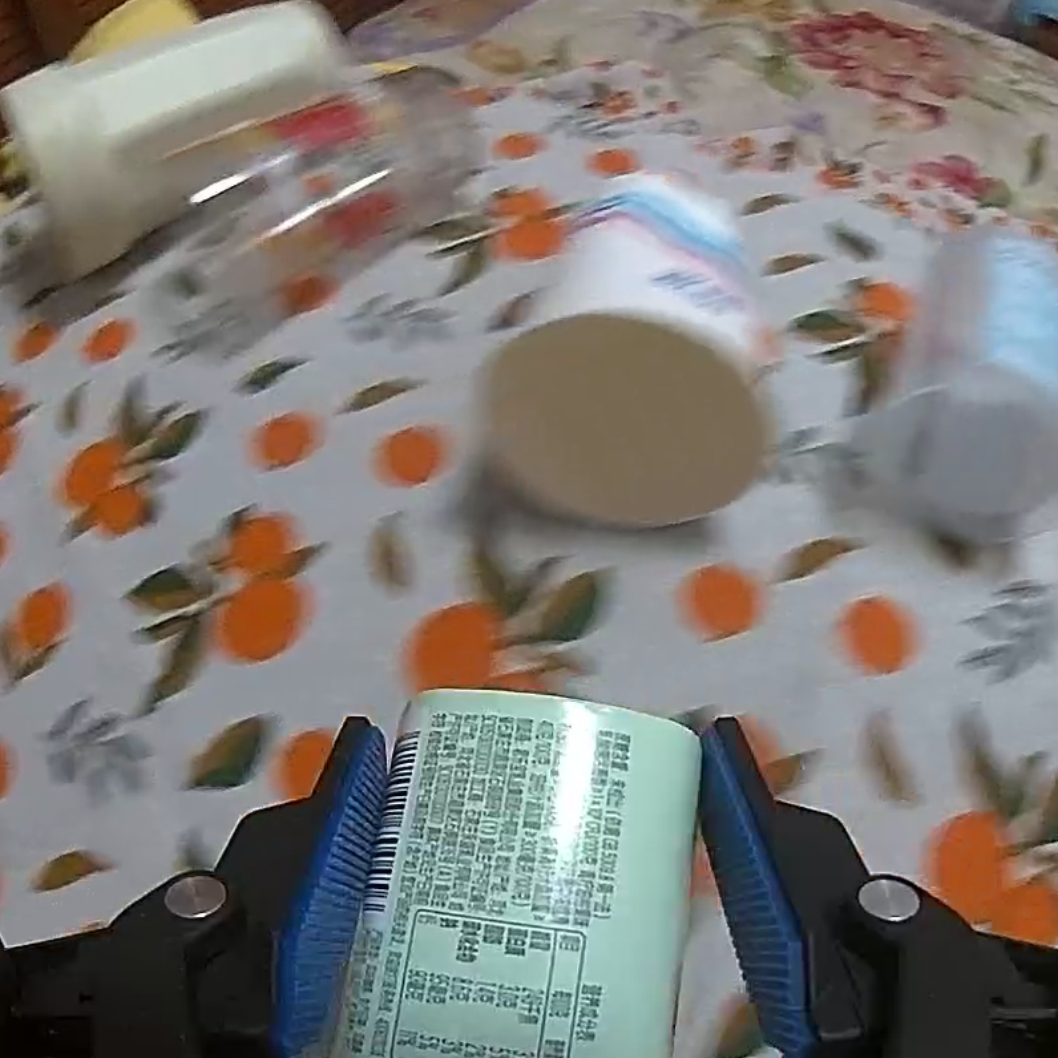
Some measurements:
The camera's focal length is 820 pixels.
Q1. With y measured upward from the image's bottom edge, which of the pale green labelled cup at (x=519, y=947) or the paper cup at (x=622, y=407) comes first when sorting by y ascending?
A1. The pale green labelled cup.

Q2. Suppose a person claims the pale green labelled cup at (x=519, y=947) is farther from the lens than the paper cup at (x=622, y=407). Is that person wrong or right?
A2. Wrong.

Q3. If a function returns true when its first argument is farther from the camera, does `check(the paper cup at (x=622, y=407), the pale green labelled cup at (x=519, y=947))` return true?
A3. Yes.

